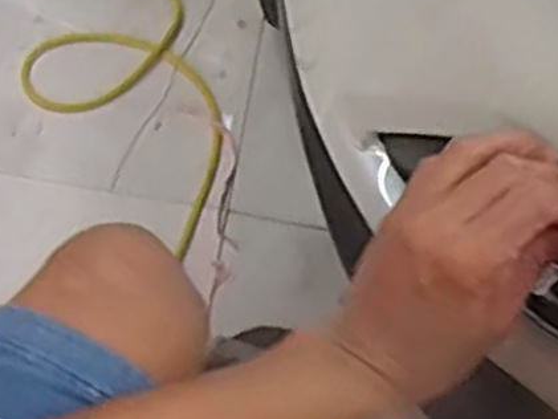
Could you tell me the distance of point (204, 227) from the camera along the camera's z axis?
1.06m

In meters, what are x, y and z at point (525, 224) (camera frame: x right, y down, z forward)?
(0.095, 0.006, 0.400)

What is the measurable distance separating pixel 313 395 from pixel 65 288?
0.13 metres

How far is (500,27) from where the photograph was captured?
604mm

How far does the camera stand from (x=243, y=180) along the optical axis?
1138 millimetres

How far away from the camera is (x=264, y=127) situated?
1184 millimetres

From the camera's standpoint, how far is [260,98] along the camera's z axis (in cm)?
119.9

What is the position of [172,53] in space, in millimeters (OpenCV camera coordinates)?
(-134, -197, 1209)

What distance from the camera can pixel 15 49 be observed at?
119.4 cm

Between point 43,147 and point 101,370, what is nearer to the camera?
point 101,370

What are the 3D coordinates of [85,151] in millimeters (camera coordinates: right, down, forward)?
(-230, -69, 1127)

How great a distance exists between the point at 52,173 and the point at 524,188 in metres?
0.79

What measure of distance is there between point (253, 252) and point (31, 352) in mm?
641

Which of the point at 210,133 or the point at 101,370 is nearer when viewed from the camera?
the point at 101,370

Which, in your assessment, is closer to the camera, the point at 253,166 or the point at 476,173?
the point at 476,173

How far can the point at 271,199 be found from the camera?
3.740ft

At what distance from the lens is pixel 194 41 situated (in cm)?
122.5

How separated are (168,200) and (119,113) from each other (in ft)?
0.45

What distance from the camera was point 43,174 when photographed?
1101mm

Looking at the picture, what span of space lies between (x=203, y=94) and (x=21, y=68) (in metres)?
0.23

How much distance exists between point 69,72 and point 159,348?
799mm
